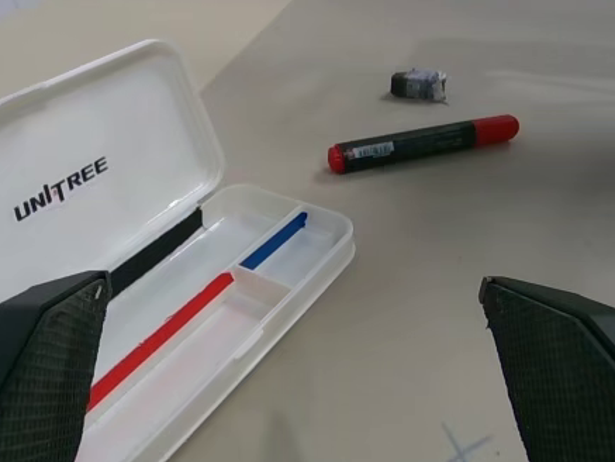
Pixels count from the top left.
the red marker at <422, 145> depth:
35 cm
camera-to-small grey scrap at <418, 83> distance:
42 cm
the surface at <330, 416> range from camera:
21 cm
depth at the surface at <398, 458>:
20 cm
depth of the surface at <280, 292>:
25 cm
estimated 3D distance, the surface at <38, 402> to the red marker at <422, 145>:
31 cm
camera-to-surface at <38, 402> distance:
7 cm
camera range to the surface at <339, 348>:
24 cm
